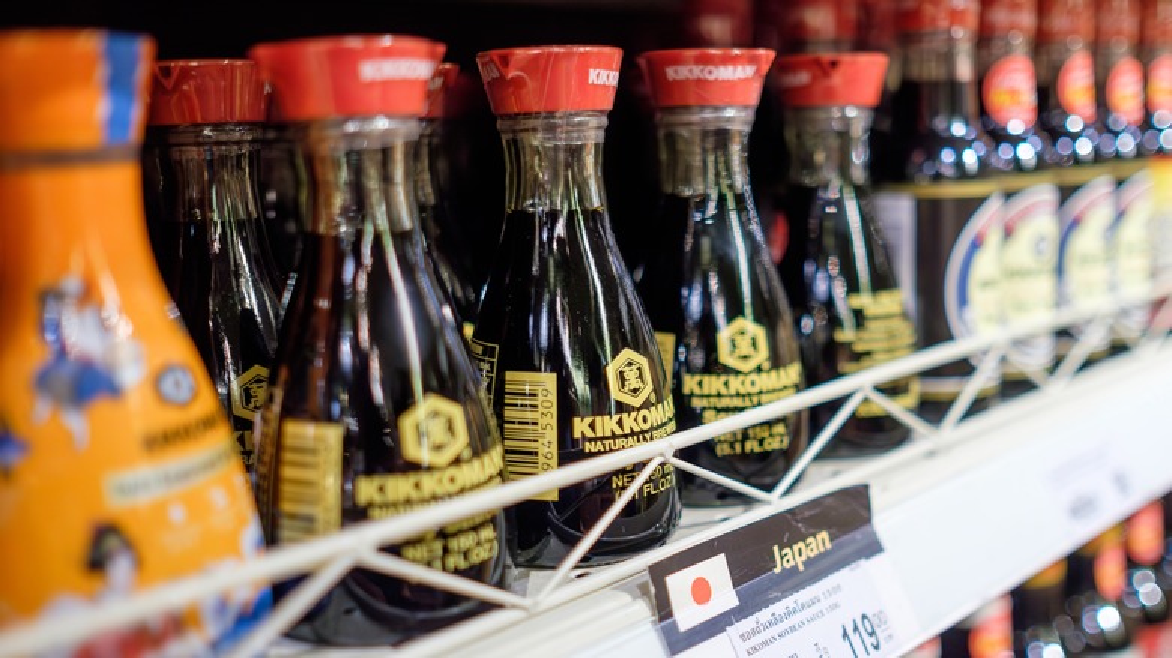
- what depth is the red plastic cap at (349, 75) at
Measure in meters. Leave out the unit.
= 0.350
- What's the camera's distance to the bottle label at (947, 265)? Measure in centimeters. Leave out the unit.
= 55.7
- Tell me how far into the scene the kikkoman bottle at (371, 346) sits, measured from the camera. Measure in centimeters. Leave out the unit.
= 37.3
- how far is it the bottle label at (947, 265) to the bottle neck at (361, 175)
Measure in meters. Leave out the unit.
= 0.257
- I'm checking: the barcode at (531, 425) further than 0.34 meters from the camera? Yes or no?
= Yes.
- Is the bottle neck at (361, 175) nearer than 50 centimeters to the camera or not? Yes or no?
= Yes.
